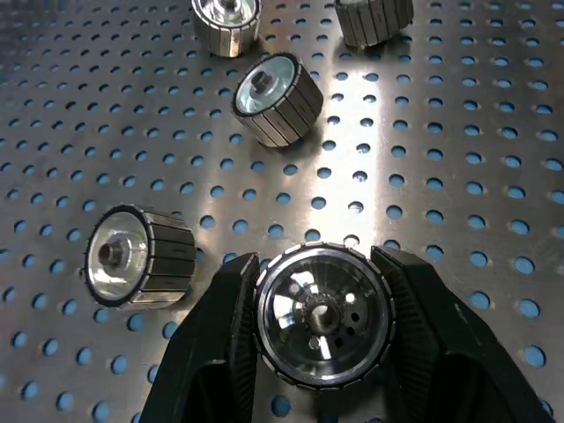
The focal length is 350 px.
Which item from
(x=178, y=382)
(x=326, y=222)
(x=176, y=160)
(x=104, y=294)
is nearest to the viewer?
(x=178, y=382)

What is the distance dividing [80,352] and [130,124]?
0.12 meters

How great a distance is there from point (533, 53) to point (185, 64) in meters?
0.18

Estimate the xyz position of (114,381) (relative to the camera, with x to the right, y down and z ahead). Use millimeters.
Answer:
(-60, 60, 124)

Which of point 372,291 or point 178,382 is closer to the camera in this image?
point 178,382

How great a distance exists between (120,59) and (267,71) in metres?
0.12

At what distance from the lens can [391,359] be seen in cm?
9.9

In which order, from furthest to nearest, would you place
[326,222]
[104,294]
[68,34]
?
[68,34] > [326,222] > [104,294]

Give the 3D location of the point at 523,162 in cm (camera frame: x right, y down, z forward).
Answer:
(9.7, -2.1, 13.9)

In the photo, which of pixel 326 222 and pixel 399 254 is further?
pixel 326 222

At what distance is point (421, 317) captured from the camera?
0.07m

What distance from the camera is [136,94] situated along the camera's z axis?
0.20 m

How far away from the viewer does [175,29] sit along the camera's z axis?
223 millimetres

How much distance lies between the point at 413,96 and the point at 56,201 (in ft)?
0.59

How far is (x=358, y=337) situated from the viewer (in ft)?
0.30

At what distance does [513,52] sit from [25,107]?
273 millimetres

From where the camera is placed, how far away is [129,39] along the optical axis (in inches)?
8.88

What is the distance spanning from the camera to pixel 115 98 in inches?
7.87

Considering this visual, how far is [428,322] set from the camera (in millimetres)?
71

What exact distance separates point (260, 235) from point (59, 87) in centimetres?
17.3

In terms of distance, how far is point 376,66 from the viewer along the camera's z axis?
0.18 m

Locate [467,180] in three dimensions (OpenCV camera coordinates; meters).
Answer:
(0.074, -0.014, 0.138)
